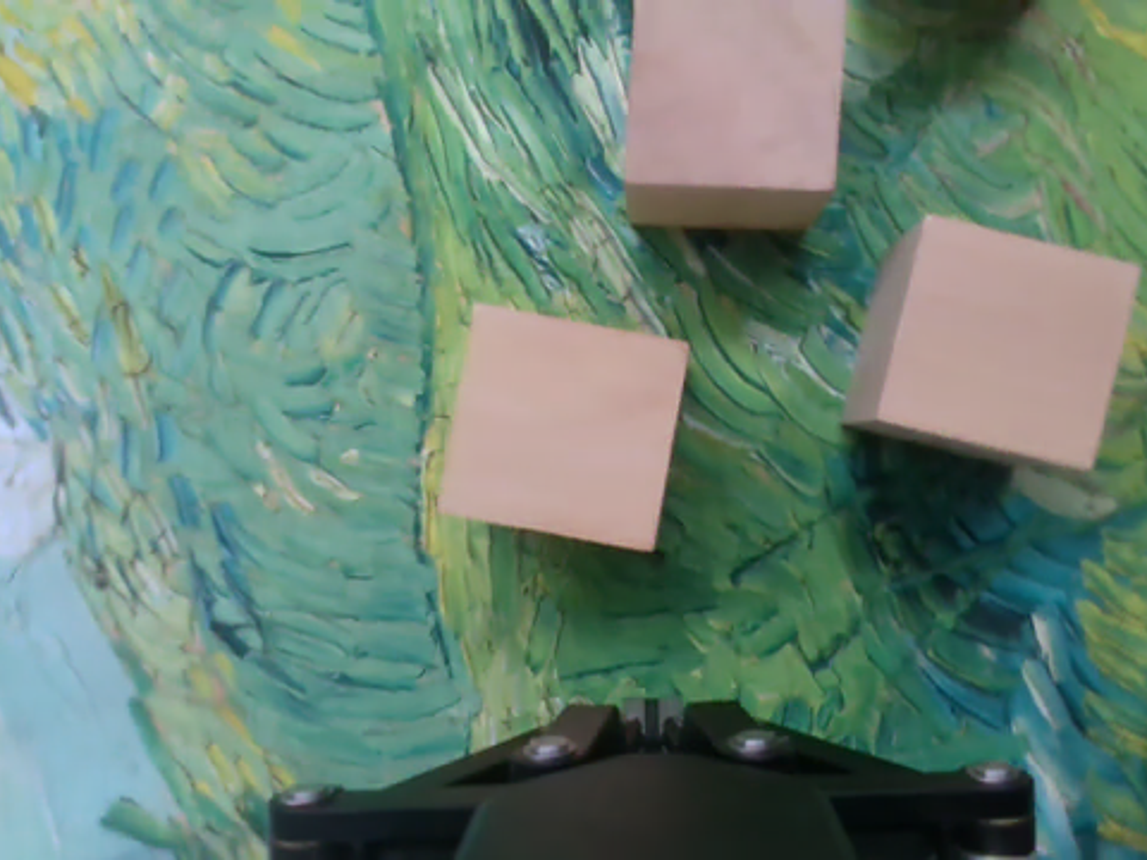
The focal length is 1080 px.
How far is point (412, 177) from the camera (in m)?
0.350
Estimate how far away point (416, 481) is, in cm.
34.9
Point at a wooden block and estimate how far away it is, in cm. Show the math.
Position in the image: (737, 82)
Edges: (629, 114), (837, 114)
Size in the image = 837 - 629 = 208 px
True size: about 5.6 cm
Depth = focal length * true size / size in the image = 1080 * 5.6 / 208 = 29.1 cm
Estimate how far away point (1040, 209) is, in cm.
35.5
